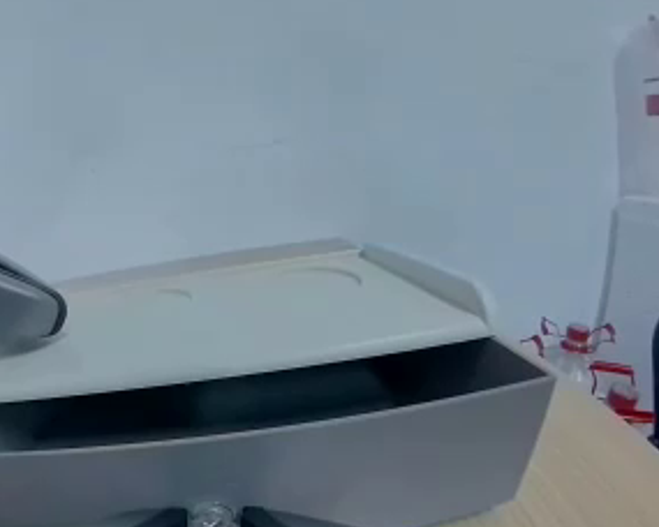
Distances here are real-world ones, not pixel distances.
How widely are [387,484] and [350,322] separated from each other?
0.066 metres

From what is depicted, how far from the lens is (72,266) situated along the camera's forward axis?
697 millimetres

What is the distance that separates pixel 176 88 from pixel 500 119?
0.764 meters

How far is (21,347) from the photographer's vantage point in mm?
127

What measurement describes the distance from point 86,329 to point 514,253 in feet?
3.347

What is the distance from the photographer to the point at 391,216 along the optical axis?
865 millimetres

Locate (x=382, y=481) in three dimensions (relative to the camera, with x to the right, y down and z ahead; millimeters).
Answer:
(23, 76, 112)

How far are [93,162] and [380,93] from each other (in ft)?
2.178

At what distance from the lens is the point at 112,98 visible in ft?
2.180

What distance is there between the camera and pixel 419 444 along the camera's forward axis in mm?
114

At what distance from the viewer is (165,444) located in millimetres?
89

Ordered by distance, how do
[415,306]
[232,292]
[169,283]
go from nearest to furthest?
[415,306], [232,292], [169,283]

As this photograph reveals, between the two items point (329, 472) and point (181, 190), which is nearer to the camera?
point (329, 472)

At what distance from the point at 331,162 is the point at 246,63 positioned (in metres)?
0.286

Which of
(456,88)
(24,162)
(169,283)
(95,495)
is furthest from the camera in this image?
(456,88)

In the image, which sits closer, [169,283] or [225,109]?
[169,283]

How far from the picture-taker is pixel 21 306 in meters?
0.116

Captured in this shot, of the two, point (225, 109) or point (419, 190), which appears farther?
point (419, 190)

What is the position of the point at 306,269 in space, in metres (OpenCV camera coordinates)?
(-0.015, 0.004, 0.240)

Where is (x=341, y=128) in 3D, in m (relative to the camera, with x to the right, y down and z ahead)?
(0.033, -0.302, 0.802)

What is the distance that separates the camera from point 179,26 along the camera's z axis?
2.224ft

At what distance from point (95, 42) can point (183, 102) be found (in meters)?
0.257

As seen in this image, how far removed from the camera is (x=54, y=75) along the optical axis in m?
0.617
